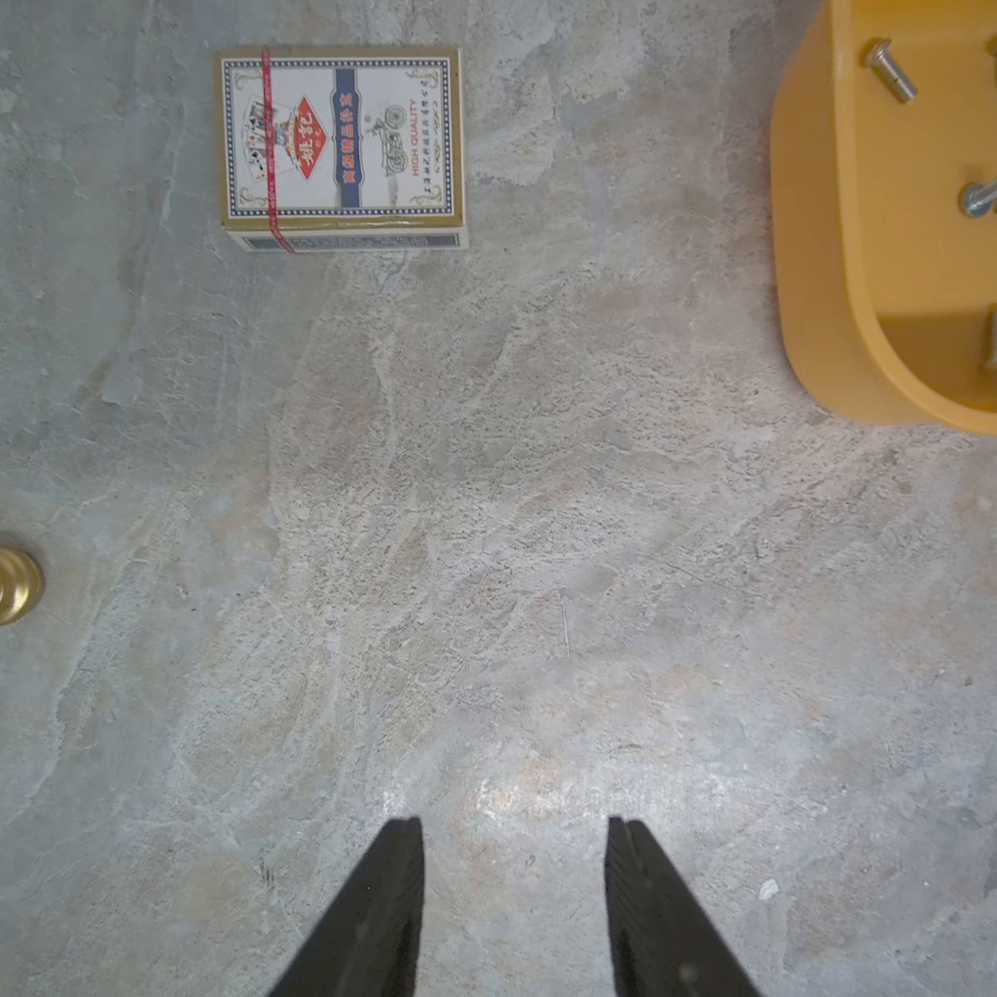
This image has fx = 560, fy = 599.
> How far is the box at x=365, y=115 from me, looking through this camera?
19.7 cm
> How far is the short screw at x=880, y=60 from me, looking through this camera?
21.0 cm
> In the wrist cam, what up/down offset separates the end effector's pointing axis from the box at x=365, y=115?
up: 11.9 cm
> Relative to the claw's center line in the wrist camera, how far up or down is the short screw at x=880, y=60?
up: 13.9 cm
> Should the end effector go left or right so it's aligned with the box at x=365, y=115?
left
> Tell me which way, left or right, the TCP should go for the short screw at x=880, y=60.
right
